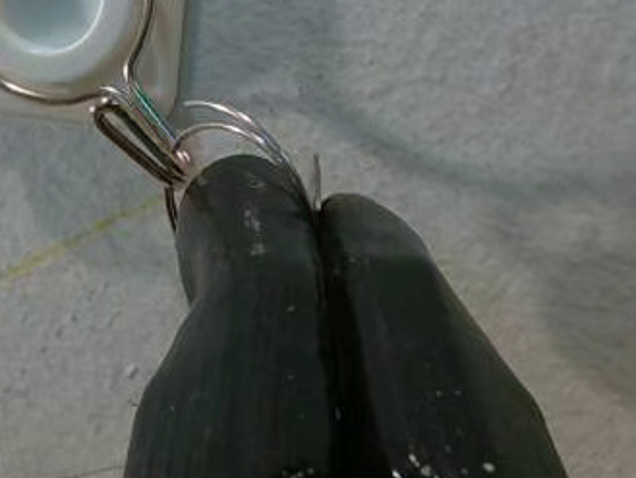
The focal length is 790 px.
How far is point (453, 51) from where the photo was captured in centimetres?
13.3

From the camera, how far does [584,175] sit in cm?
14.0

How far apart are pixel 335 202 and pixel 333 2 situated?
0.134 ft

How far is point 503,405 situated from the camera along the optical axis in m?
0.068

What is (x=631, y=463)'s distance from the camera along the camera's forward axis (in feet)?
0.515

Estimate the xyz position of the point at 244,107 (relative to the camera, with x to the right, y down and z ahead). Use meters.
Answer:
(-0.013, -0.023, 0.136)

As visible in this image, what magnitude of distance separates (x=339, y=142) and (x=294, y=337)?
75mm

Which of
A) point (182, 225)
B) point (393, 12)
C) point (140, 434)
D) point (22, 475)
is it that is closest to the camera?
point (140, 434)

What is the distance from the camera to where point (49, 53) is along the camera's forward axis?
4.92 inches

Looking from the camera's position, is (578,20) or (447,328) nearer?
(447,328)

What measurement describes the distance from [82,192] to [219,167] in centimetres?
4.1

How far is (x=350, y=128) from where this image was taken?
13.7cm

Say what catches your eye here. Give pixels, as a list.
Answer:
- silver key ring (234, 124)

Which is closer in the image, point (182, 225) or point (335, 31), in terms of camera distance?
point (182, 225)

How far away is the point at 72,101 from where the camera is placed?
129 mm

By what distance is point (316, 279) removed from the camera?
7.6 cm

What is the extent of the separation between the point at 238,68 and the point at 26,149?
42 mm

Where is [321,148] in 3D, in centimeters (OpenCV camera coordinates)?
(0.1, -1.6, 13.8)
